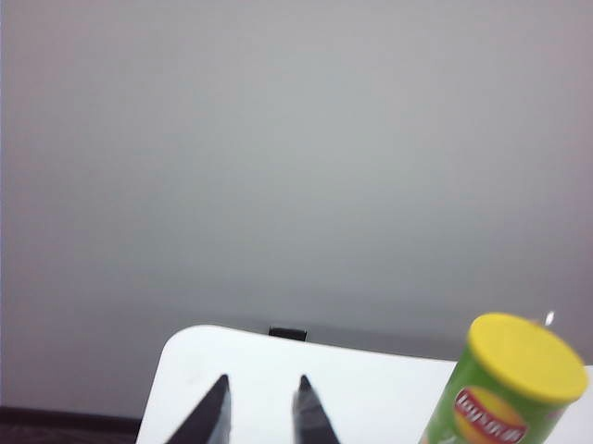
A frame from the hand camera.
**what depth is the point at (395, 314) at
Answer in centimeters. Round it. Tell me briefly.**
In this image, the depth of the point at (395, 314) is roughly 96 cm.

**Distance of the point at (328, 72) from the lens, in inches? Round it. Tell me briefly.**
From the lens, the point at (328, 72) is about 28 in away.

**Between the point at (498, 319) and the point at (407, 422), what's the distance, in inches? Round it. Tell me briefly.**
As the crow flies, the point at (498, 319) to the point at (407, 422) is 9 in.

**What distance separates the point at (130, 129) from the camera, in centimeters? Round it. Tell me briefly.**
Measured from the camera, the point at (130, 129) is 73 cm away.

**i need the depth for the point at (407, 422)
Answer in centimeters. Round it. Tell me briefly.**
The depth of the point at (407, 422) is 45 cm.

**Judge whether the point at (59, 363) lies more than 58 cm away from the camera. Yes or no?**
yes

